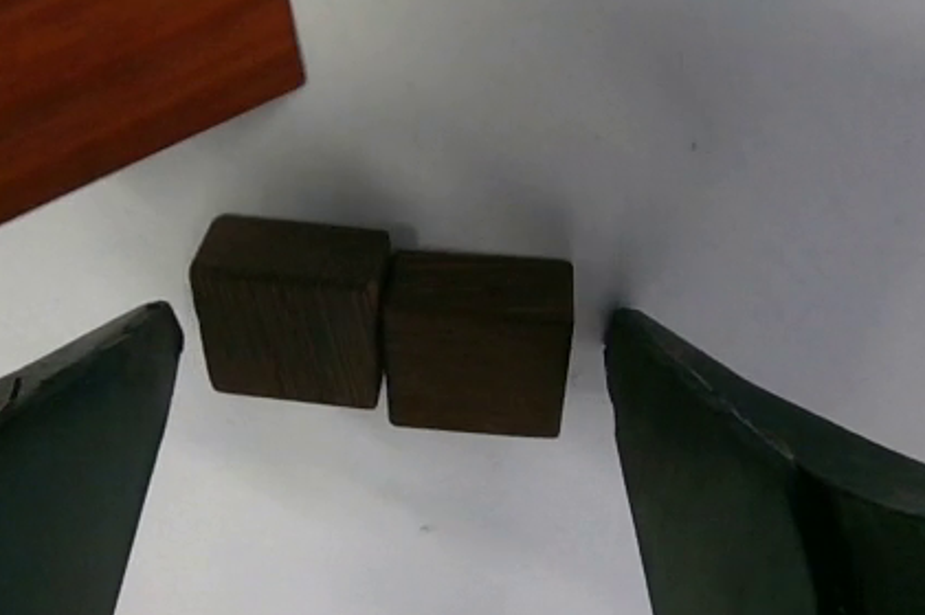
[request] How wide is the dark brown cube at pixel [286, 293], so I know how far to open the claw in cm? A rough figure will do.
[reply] 3
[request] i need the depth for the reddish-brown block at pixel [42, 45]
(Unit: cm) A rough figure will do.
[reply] 10
